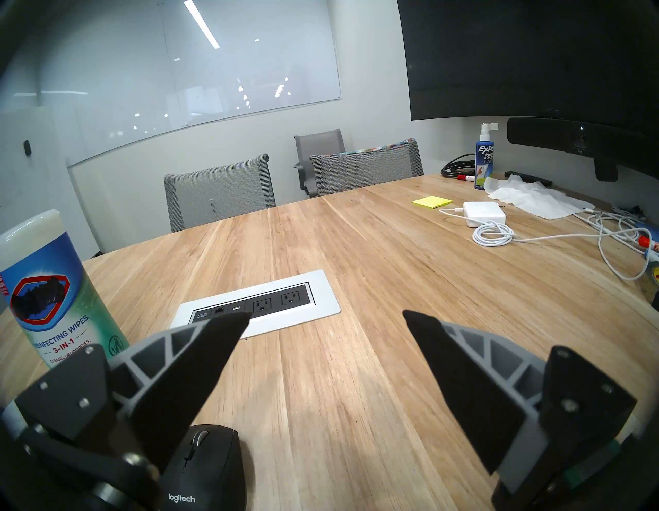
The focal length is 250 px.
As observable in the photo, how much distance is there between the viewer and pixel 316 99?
2315 millimetres

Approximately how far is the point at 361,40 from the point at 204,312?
2053mm

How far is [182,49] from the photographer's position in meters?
1.853

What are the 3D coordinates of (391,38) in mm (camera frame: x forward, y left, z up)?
(1258, -371, 1197)

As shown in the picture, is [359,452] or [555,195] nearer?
[359,452]

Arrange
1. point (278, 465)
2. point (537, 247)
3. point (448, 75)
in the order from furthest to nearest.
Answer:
1. point (448, 75)
2. point (537, 247)
3. point (278, 465)

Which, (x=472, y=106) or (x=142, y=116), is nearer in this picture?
(x=472, y=106)

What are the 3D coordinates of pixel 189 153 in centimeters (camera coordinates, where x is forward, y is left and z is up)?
(220.8, 127.3, 88.9)

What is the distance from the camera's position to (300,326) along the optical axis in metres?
0.317

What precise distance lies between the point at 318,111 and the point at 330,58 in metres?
0.514

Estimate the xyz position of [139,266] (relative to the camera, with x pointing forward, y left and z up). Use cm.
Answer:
(58.6, 47.5, -4.4)

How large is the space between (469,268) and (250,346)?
332 millimetres

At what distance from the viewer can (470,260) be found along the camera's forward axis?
1.270ft

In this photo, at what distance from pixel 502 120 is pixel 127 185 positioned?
9.409ft

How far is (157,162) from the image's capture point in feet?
7.073

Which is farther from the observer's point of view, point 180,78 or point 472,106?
point 180,78

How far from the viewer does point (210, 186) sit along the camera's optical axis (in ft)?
3.165

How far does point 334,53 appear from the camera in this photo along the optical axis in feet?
7.199

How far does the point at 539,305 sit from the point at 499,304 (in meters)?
0.050

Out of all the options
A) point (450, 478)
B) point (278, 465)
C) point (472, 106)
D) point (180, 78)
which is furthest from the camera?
point (180, 78)

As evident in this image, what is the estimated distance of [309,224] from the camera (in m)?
0.658

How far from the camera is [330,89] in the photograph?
230.8 cm

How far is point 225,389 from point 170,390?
0.218m
